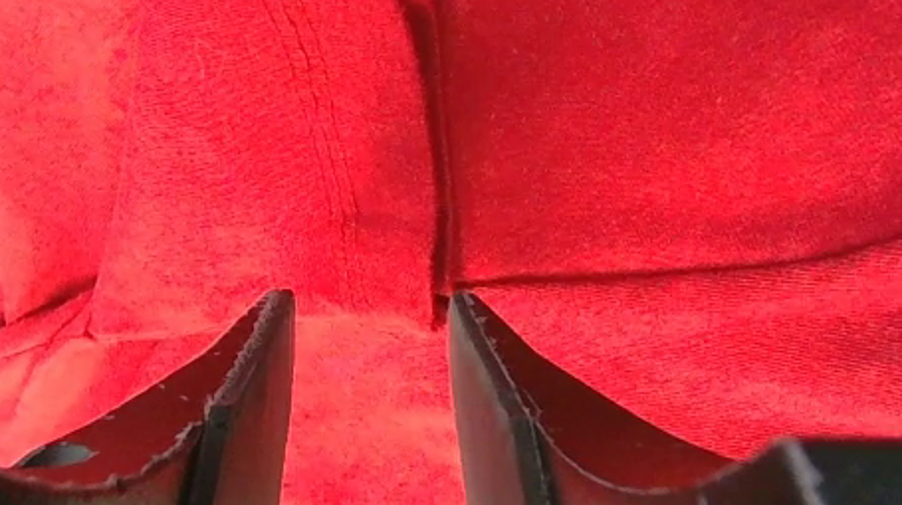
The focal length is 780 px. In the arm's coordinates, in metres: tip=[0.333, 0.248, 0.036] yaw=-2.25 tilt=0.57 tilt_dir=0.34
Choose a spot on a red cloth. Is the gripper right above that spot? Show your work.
Red cloth: pixel (139, 30)
Where the gripper would land: (405, 270)
Gap right in the picture: about -0.061 m
Gap up in the picture: about 0.042 m
Picture right, in the arm's axes = (cos(yaw), sin(yaw)) = (cos(-2.25), sin(-2.25)) = (-0.628, -0.778)
Picture up, in the arm's axes = (-sin(yaw), cos(yaw)) = (0.778, -0.628)
Move = gap right * picture right + gap up * picture up = -0.061 * (-0.628, -0.778) + 0.042 * (0.778, -0.628) = (0.071, 0.021) m
Target = tip + move = (0.333, 0.248) + (0.071, 0.021) = (0.404, 0.269) m
Length of the move = sqrt(0.071^2 + 0.021^2) = 0.074 m
Lined up (within 0.02 m)? 0.074 >= 0.02, so no
